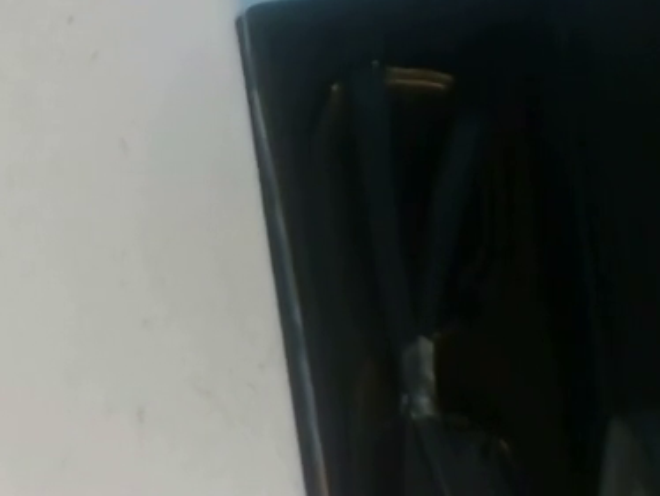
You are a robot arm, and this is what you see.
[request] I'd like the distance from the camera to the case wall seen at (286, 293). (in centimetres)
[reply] about 23.3 centimetres
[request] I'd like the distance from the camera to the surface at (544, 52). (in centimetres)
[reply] about 23.5 centimetres
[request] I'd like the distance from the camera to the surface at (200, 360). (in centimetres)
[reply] about 24.6 centimetres
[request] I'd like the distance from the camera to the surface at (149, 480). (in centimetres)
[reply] about 24.5 centimetres
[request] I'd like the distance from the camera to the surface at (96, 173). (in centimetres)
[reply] about 24.4 centimetres
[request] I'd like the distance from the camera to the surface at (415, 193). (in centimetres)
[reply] about 22.8 centimetres
